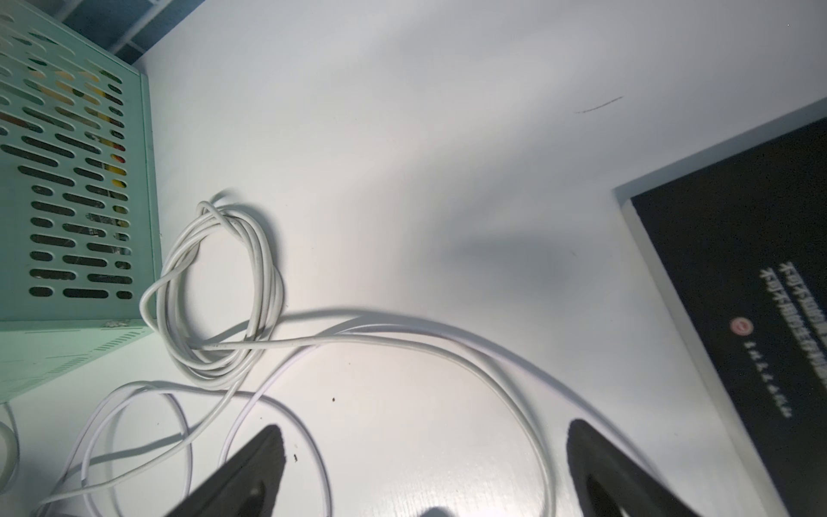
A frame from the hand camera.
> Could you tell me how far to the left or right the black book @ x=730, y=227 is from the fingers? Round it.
Right by 0.13 m.
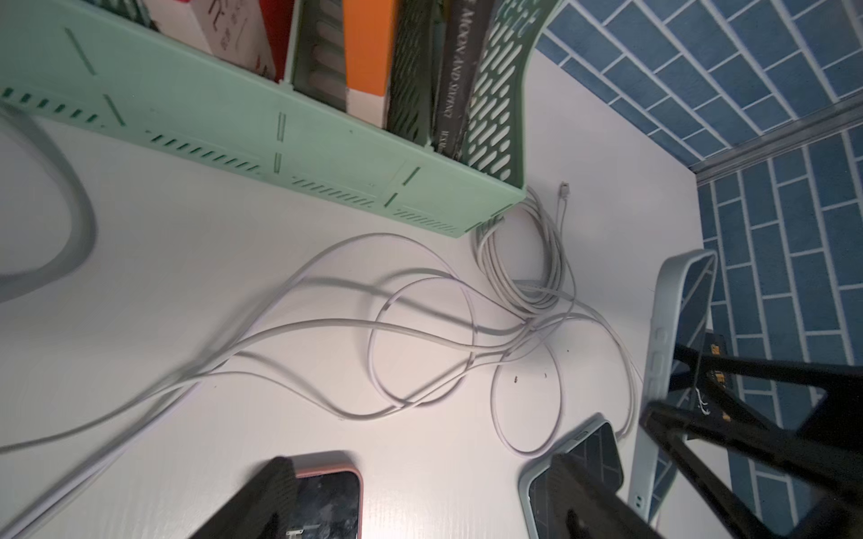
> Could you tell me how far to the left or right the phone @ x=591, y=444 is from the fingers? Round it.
Right by 0.18 m.
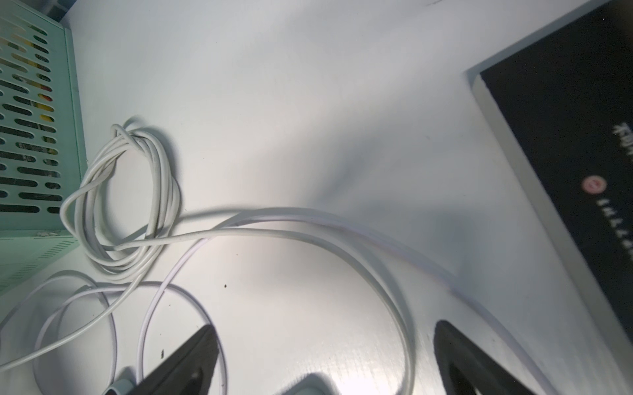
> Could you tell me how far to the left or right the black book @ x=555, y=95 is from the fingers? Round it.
Right by 0.10 m.
